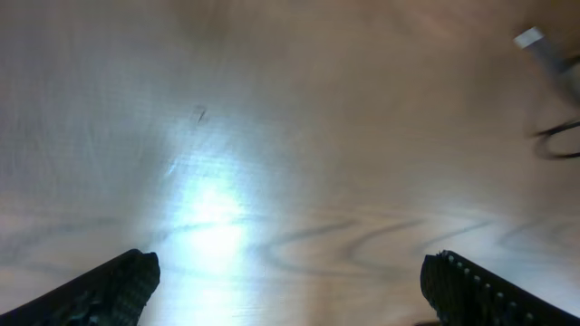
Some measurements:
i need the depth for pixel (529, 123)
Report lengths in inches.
12.0in.
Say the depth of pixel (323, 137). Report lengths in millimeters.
246mm.
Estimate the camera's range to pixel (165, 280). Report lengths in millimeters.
272mm.
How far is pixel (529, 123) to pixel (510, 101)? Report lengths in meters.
0.045m.
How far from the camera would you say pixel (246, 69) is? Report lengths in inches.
8.1in.
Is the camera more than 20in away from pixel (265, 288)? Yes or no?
No.
